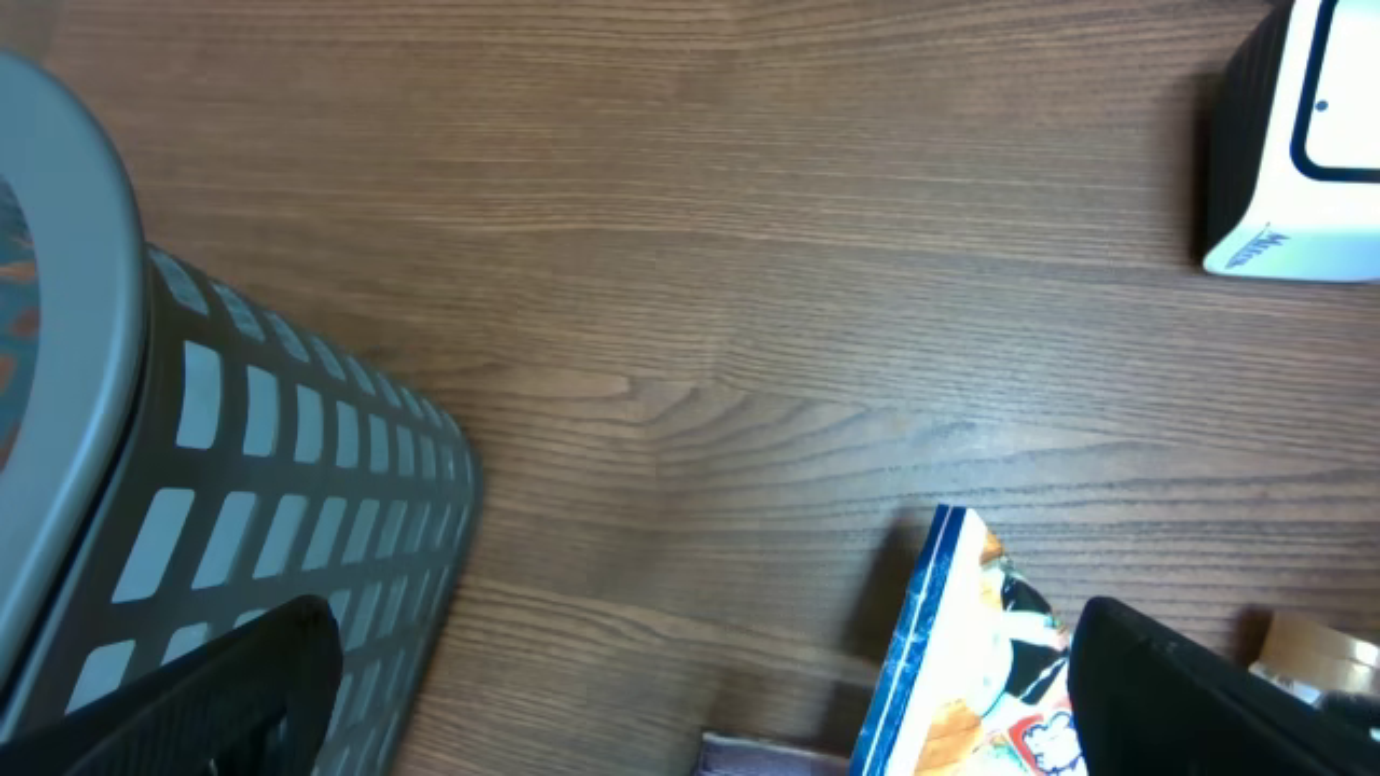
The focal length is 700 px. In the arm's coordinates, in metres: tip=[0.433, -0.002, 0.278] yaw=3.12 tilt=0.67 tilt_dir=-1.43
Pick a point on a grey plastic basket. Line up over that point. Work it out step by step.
Grey plastic basket: pixel (238, 475)
Where the gripper would land: (756, 563)
Offset right in the image ≈ -0.129 m
Offset up in the image ≈ 0.028 m
Image right, in the arm's axes = (cos(yaw), sin(yaw)) = (cos(3.12), sin(3.12)) = (-1.000, 0.022)
Image up, in the arm's axes = (-sin(yaw), cos(yaw)) = (-0.022, -1.000)
Move = offset right × image right + offset up × image up = -0.129 × (-1.000, 0.022) + 0.028 × (-0.022, -1.000) = (0.128, -0.031) m
Target = tip + move = (0.433, -0.002) + (0.128, -0.031) = (0.561, -0.033) m
Length of the move = √(0.128² + (-0.031)²) = 0.132 m
Lined up to begin with (within 0.02 m)? 0.132 ≥ 0.02, so no
